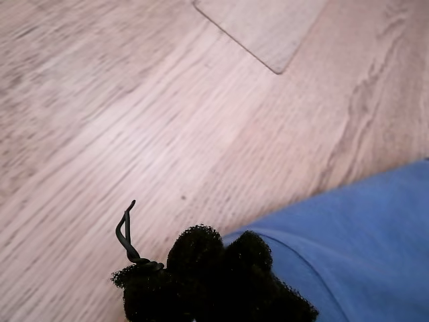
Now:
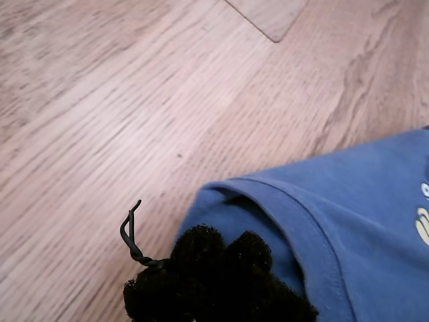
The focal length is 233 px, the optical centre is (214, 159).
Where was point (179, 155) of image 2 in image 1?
[183, 197]
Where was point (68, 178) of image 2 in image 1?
[74, 227]
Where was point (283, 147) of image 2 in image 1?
[287, 183]
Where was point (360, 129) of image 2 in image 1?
[366, 159]
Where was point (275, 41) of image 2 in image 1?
[277, 73]
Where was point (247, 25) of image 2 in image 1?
[249, 58]
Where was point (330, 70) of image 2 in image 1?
[334, 98]
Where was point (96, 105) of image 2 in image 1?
[102, 151]
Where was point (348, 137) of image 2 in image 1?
[354, 169]
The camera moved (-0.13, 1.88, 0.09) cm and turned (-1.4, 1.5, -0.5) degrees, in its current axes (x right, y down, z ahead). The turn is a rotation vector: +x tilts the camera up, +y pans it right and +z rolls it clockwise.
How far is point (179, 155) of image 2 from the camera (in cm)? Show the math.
Same point in image 1: (183, 197)
Lens distortion: small
Without the rotation = (183, 197) rotated by (1.4, -1.5, 0.5) degrees = (177, 191)
Shift in y = 191 - 155 = 36 px
Pixels from centre = 191 - 159 = 32 px
Depth = (focal length * move down - pixels from centre * move ahead) / shift = (233 * 1.88 - 32 * 0.09) / 36 = (438.04 - 2.88) / 36 = 435.16 / 36 = 12.1 cm
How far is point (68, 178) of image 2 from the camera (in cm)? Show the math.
Same point in image 1: (74, 227)
Lens distortion: small
Without the rotation = (74, 227) rotated by (1.4, -1.5, 0.5) degrees = (66, 221)
Shift in y = 221 - 178 = 43 px
Pixels from centre = 221 - 159 = 62 px
Depth = (focal length * move down - pixels from centre * move ahead) / shift = (233 * 1.88 - 62 * 0.09) / 43 = (438.04 - 5.58) / 43 = 432.46 / 43 = 10.1 cm
